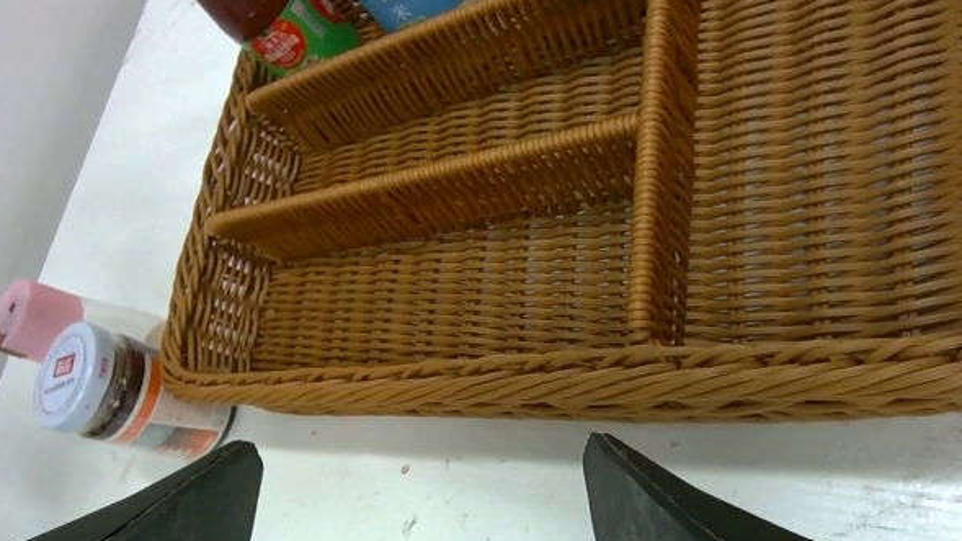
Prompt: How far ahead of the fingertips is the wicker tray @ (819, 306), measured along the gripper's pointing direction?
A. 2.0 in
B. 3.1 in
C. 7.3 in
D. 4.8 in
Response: B

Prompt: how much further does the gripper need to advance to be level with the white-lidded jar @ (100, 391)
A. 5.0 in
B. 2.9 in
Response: A

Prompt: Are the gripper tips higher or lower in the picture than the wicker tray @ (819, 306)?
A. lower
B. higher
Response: A

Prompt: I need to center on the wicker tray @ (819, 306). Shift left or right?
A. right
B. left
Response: A

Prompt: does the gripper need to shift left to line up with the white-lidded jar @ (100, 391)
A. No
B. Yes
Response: B

